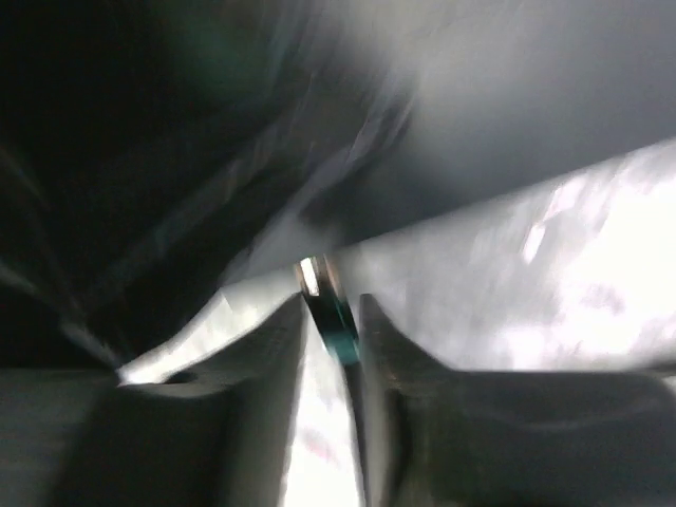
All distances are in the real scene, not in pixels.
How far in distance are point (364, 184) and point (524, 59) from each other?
53 millimetres

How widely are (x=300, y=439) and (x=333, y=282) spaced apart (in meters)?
0.09

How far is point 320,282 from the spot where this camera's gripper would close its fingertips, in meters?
0.01

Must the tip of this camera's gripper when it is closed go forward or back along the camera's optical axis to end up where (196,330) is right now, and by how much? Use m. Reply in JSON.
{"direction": "forward", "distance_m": 0.029}

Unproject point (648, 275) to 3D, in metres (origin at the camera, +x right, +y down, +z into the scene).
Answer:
(0.101, 0.008, 0.138)

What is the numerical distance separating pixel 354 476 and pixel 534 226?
0.14 metres

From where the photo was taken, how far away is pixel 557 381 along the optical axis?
0.03m

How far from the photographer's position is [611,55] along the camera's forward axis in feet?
0.33

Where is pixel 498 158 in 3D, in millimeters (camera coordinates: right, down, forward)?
(42, -26, 115)

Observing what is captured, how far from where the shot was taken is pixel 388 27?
0.11 meters

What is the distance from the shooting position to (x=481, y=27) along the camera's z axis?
0.10 metres

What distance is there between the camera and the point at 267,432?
3.34 inches

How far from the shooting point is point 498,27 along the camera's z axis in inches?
4.06

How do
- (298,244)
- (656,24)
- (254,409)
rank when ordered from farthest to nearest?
(298,244) > (656,24) > (254,409)

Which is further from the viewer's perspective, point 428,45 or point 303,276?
point 303,276

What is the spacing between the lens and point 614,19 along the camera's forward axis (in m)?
0.10

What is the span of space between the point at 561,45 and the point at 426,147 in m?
0.04

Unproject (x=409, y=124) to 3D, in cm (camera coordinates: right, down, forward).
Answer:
(1.8, -3.6, 11.6)

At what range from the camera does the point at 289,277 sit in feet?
0.53

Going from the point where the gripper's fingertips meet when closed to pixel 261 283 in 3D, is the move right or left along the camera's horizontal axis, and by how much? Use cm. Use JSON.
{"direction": "left", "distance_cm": 2.8}

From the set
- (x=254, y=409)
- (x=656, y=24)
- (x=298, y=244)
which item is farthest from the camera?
(x=298, y=244)

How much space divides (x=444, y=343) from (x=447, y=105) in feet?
0.29

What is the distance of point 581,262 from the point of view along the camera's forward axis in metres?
0.14

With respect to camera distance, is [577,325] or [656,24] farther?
[577,325]

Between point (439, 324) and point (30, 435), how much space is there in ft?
0.46

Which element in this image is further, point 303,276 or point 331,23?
point 303,276

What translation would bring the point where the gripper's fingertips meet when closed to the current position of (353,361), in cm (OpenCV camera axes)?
(0.8, 2.2, 0.3)
